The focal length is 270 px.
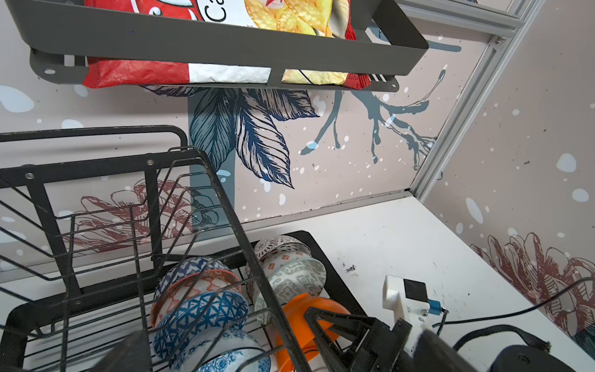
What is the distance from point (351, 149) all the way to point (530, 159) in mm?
375

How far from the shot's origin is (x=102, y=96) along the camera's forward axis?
1.139ft

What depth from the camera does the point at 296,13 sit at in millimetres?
271

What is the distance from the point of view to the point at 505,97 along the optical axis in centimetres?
64.2

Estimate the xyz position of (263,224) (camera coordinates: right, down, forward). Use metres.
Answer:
(-0.077, 0.081, 0.603)

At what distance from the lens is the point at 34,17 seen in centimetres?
16.1

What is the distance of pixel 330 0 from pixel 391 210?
53.6 centimetres

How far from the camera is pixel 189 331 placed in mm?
286

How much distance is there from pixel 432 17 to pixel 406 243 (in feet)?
1.378

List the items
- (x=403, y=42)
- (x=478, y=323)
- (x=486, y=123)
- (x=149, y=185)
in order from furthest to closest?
(x=486, y=123) > (x=478, y=323) > (x=403, y=42) > (x=149, y=185)

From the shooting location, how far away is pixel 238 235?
212 mm

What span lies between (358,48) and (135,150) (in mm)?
349

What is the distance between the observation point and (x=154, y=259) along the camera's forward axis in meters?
0.347

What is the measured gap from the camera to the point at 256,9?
0.821 feet

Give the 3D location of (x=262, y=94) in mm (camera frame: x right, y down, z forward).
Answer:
(-61, -146, 461)

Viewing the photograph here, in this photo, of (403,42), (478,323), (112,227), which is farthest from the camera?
(478,323)

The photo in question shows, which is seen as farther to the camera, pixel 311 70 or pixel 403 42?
pixel 403 42

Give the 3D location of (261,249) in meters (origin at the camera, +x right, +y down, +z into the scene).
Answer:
(-0.055, 0.087, 0.399)

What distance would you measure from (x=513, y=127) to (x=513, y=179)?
10.8 cm

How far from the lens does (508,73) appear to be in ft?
2.077

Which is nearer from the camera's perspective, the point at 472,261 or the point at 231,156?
the point at 231,156

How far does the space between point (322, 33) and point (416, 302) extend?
293 mm

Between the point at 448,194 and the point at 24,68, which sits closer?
the point at 24,68
